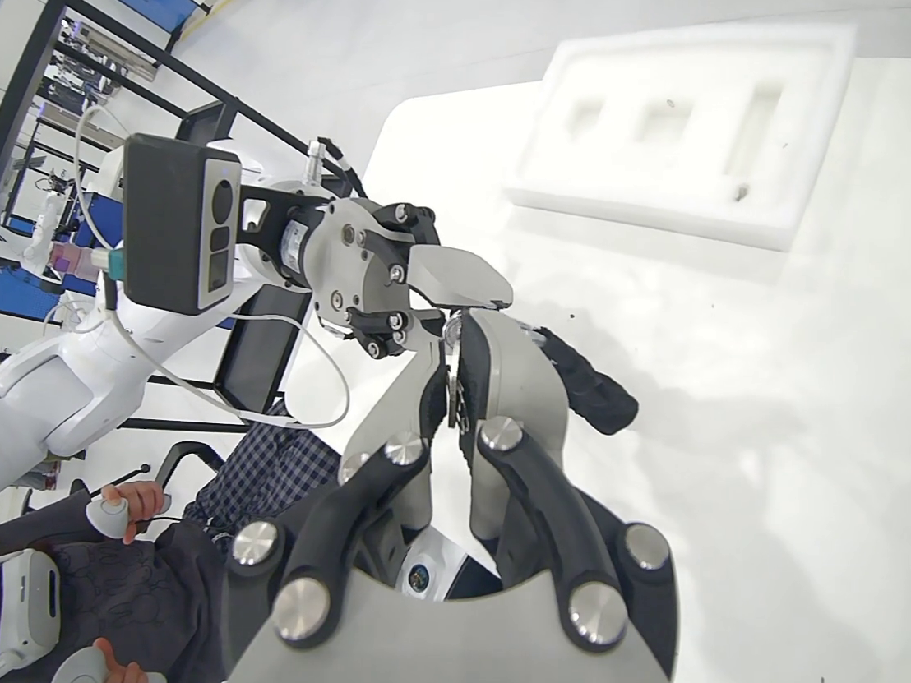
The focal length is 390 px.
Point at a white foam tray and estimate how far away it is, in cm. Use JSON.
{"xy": [693, 130], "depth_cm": 37.0}
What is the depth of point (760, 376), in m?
0.326
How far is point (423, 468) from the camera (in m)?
0.082
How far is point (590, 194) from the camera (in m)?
0.415
